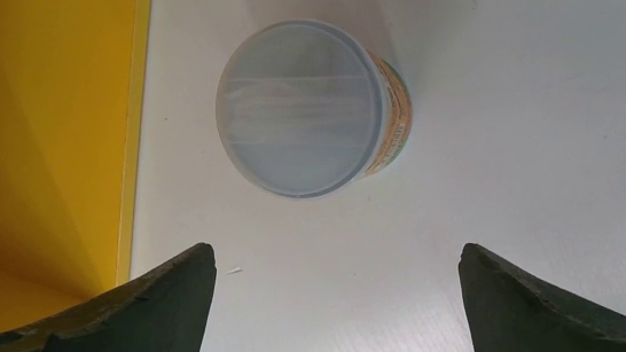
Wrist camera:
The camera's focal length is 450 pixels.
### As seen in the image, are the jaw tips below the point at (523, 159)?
yep

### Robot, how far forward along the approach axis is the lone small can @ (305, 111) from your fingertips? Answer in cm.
6.5

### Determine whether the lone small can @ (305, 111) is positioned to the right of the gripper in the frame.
nope

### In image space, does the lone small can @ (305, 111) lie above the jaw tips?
yep

